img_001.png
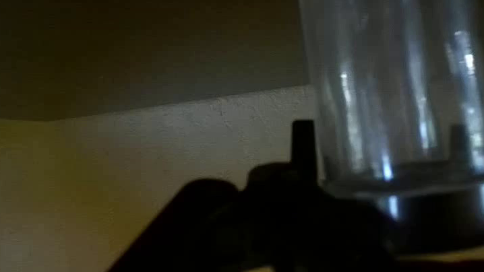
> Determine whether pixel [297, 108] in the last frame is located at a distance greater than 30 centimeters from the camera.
Yes.
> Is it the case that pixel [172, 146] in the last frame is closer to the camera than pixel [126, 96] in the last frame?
No.
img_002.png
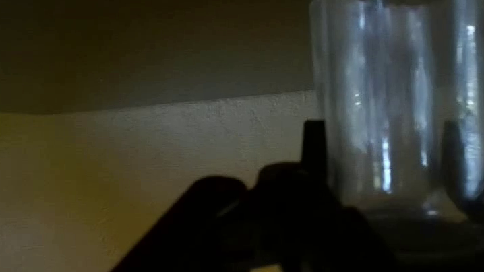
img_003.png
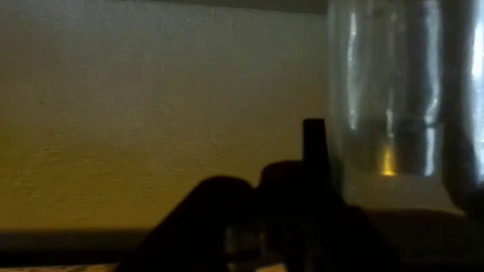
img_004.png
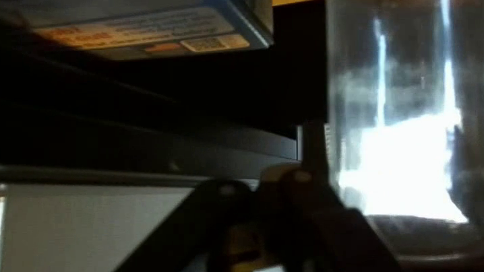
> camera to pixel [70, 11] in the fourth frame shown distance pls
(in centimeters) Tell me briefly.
16.5 centimeters.
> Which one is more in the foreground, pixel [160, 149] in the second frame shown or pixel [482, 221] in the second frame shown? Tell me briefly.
It looks like pixel [482, 221] in the second frame shown is nearer.
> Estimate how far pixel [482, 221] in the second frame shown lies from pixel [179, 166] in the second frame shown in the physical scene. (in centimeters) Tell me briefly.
Roughly 49.1 centimeters.
